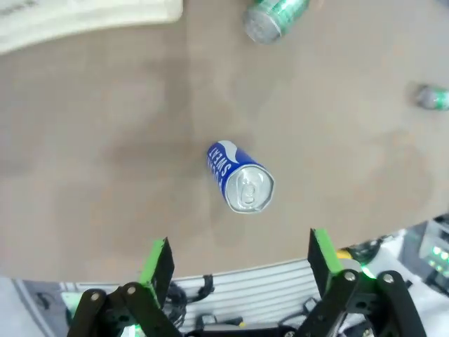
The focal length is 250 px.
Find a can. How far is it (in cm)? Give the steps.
Position in the image: (245, 182)
Endpoints: (221, 193), (254, 160)
Span in pixels = sqrt((254 - 221)**2 + (193 - 160)**2) = 47 px
Physical span ~ 4.4 cm
Distance = focal length * physical span / span in pixels = 250 * 4.4 / 47 = 23.4 cm
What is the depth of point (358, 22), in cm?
34.5
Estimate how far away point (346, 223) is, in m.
0.455
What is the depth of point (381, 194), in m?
0.458
